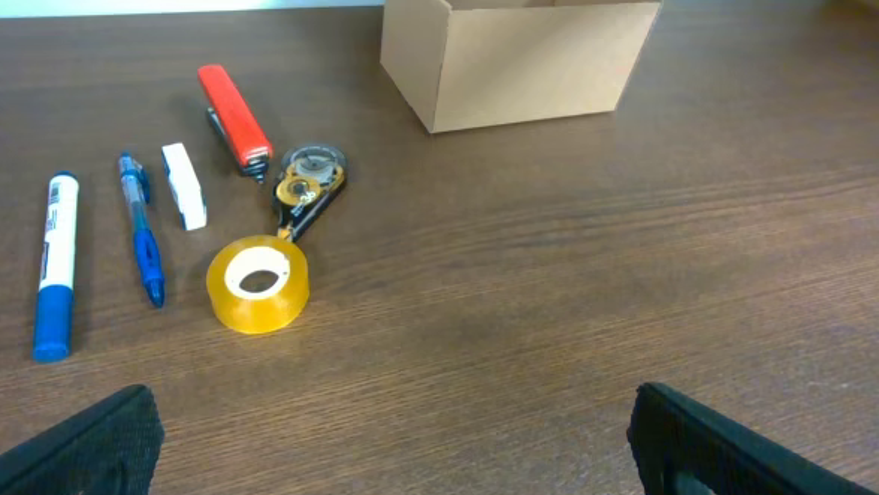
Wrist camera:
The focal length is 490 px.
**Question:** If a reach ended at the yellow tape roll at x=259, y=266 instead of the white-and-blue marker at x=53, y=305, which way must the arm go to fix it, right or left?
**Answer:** Left.

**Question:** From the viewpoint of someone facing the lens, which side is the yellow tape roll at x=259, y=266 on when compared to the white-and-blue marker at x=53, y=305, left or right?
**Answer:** Left.

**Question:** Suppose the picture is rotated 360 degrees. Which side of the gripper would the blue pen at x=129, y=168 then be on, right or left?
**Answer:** Left.

